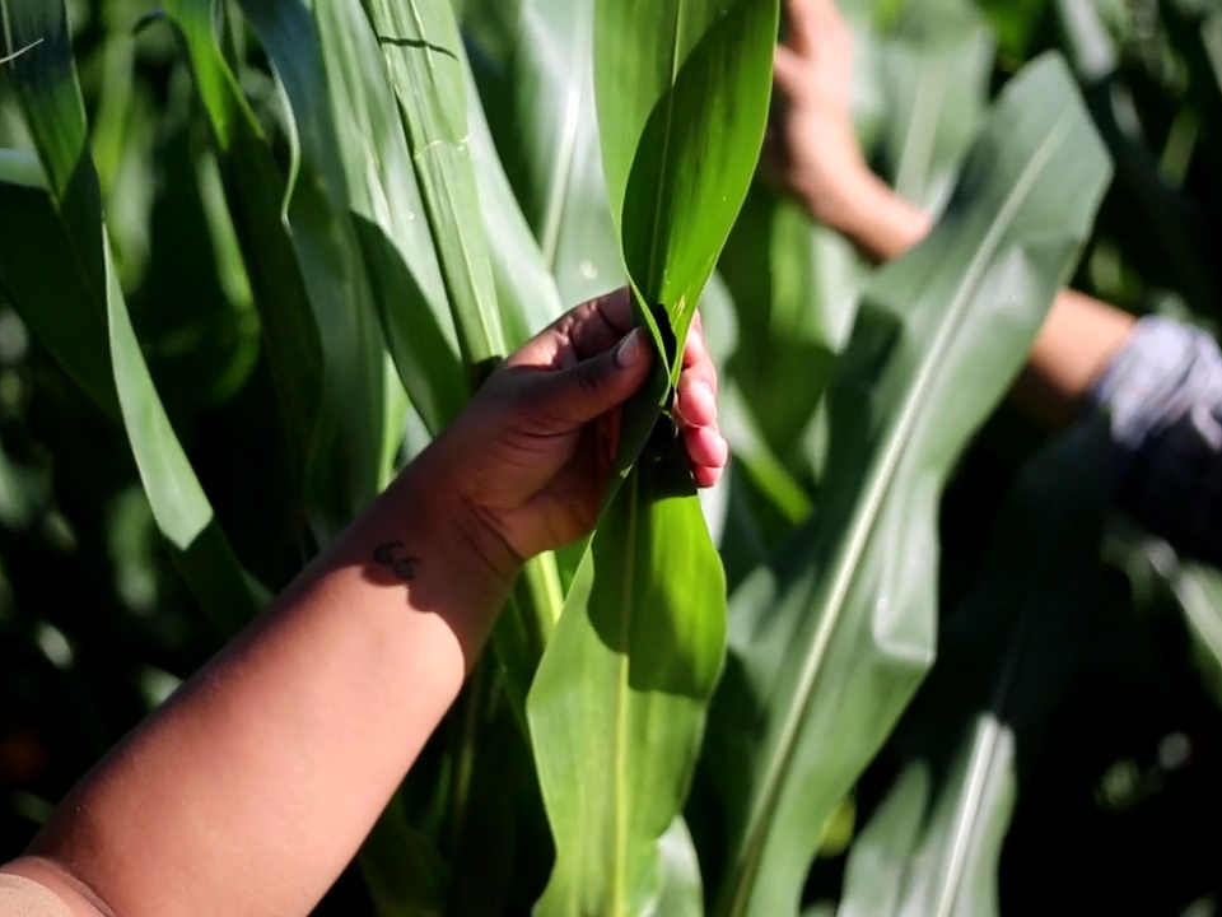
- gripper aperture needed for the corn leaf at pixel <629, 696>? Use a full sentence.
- To grasp the corn leaf at pixel <629, 696>, the gripper must open about 85 mm.
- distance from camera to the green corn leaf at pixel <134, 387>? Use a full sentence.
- The green corn leaf at pixel <134, 387> has a depth from the camera of 1089 mm.
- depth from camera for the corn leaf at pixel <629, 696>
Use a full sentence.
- The distance from the camera to the corn leaf at pixel <629, 696> comes out to 1092 mm.
